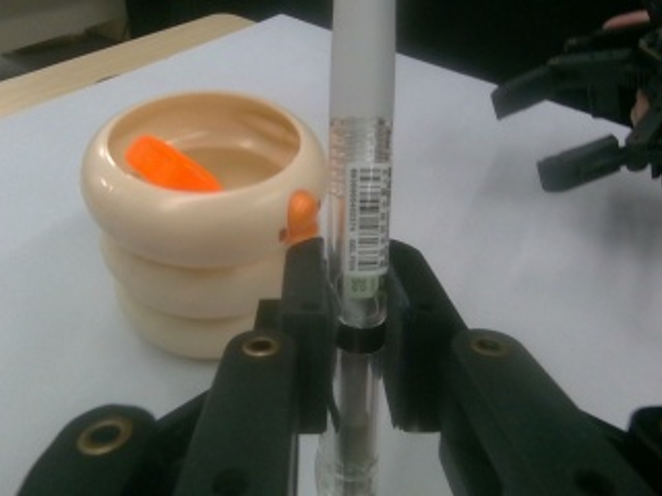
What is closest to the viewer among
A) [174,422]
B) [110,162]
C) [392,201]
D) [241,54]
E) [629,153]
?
[174,422]

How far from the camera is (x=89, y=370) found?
20.6 centimetres

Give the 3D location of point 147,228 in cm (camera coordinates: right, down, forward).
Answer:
(-6.4, -0.7, 15.4)

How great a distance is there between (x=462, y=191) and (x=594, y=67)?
0.373 feet

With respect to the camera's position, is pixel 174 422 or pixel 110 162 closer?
pixel 174 422

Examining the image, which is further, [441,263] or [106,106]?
[106,106]

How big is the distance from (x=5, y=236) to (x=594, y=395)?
34.0 centimetres

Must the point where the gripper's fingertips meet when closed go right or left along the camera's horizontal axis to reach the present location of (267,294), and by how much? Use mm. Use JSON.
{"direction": "left", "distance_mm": 30}

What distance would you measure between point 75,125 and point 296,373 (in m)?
0.360

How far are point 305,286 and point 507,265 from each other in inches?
9.59

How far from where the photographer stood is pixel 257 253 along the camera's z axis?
0.169 m

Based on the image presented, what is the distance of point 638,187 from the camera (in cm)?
38.5

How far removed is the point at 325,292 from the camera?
0.274ft

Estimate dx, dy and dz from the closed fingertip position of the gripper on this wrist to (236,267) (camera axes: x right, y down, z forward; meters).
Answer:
(-0.041, 0.000, 0.062)

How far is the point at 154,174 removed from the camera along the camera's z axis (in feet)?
0.540

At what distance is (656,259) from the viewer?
1.055 ft

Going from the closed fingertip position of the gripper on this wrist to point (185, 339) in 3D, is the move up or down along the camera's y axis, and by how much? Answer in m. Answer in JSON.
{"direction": "down", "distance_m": 0.034}

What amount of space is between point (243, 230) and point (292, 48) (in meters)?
0.403

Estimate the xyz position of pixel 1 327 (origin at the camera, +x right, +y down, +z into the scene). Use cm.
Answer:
(-16.5, 4.0, 21.4)

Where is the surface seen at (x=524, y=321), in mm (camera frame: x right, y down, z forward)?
(112, 43, 266)

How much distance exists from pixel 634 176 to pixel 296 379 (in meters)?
0.428

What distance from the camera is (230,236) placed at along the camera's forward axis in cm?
15.9

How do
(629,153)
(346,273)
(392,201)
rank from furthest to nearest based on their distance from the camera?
1. (392,201)
2. (629,153)
3. (346,273)

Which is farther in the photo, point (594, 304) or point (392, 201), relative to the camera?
point (392, 201)

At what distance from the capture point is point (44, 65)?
163.7 cm

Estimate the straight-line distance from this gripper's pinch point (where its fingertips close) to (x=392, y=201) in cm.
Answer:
22.2

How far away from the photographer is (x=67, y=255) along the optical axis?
0.252 meters
